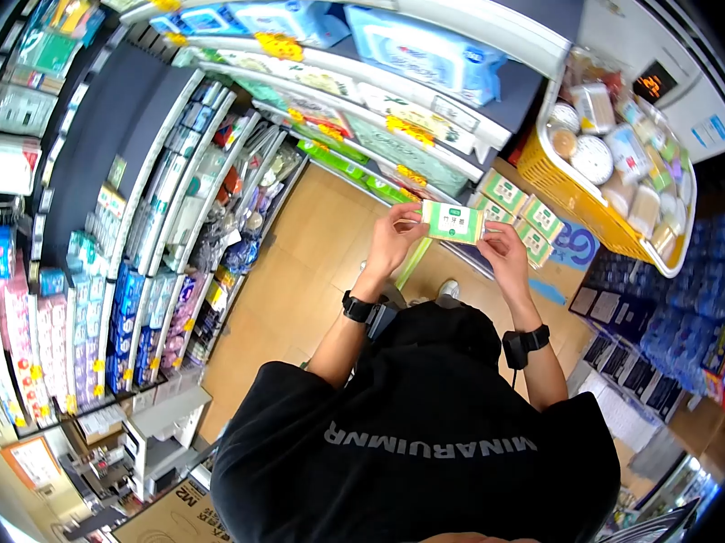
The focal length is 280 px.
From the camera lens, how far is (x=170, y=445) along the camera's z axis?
1.862 meters

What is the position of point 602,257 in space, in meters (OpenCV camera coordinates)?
(1.529, -0.087, 1.289)

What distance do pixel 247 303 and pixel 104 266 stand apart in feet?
3.549

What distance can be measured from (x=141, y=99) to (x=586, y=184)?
55.65 inches

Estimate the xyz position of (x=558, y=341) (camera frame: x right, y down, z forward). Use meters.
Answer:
(1.236, 0.437, 1.406)

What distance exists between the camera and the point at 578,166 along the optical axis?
0.324 m

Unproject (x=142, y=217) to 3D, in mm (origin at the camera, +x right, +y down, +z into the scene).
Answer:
(-985, -243, 956)

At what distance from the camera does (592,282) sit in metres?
1.327

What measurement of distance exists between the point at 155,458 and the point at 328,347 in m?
2.654

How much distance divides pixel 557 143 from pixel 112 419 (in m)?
1.986

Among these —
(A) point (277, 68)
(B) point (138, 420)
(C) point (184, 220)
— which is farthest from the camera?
(B) point (138, 420)

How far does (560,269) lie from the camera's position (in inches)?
24.24

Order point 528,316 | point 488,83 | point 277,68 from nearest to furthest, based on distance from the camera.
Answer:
point 488,83, point 528,316, point 277,68

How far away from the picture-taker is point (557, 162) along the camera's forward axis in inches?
12.76

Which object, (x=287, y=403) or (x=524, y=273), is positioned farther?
(x=524, y=273)

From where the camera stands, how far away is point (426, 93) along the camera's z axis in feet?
0.981

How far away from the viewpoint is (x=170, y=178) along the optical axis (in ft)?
2.940

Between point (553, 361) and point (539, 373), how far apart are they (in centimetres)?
3.4

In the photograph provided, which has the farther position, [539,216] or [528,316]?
[539,216]

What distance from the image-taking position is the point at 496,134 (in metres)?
0.288

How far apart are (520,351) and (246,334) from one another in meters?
1.787

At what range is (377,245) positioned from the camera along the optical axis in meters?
0.463

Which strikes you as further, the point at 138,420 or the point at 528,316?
the point at 138,420
